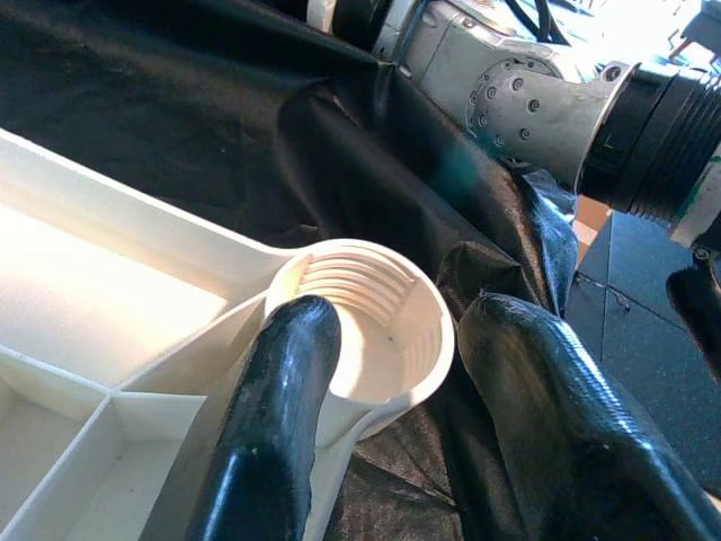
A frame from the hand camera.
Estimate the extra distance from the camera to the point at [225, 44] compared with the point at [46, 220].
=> Roughly 5.6 cm.
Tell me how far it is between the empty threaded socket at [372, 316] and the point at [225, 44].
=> About 13.7 cm, straight-line.
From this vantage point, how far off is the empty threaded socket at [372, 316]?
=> The camera is 16.8 cm from the empty threaded socket at [372, 316].
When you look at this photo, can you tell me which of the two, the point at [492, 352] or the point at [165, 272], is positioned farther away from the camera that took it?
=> The point at [165, 272], I'd say.
